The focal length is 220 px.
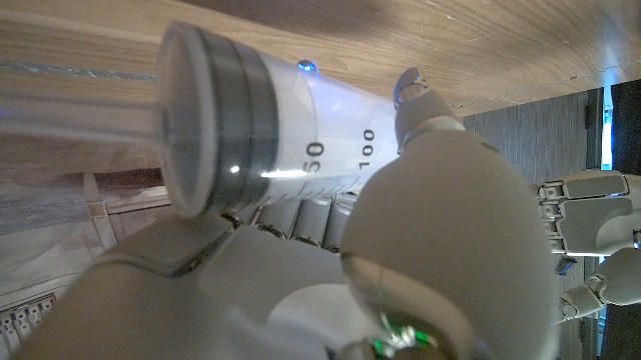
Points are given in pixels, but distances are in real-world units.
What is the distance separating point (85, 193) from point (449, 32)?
1.803 feet

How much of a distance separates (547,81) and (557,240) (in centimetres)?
30.4

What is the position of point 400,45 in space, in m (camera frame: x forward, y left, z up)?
(0.216, -0.073, 0.127)

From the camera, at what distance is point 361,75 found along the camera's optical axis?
0.925ft

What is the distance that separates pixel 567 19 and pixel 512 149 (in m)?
1.728

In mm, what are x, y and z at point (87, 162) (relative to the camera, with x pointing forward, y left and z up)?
(375, 396, 39)

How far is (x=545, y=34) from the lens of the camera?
0.228 m

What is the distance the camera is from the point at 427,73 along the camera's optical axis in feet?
0.982

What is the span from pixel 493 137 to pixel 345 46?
6.115 feet

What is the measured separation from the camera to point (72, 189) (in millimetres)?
364

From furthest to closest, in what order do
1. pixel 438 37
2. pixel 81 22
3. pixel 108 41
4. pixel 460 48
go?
pixel 460 48 → pixel 438 37 → pixel 108 41 → pixel 81 22

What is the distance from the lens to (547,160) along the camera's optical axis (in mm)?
1444

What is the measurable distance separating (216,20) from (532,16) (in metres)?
0.256

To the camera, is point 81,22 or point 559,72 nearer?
point 81,22

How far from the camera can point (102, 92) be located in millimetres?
250

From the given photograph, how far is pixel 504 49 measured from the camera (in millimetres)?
252

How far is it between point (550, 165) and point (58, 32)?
2073 mm

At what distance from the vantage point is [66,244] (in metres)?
0.383

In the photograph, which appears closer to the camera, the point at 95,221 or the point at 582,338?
the point at 95,221

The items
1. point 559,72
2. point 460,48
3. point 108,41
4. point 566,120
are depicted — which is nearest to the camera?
point 108,41

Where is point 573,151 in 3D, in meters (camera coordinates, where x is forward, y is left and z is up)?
(1.366, -1.518, 0.205)

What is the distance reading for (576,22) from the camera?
0.210m

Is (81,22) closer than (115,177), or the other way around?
(81,22)
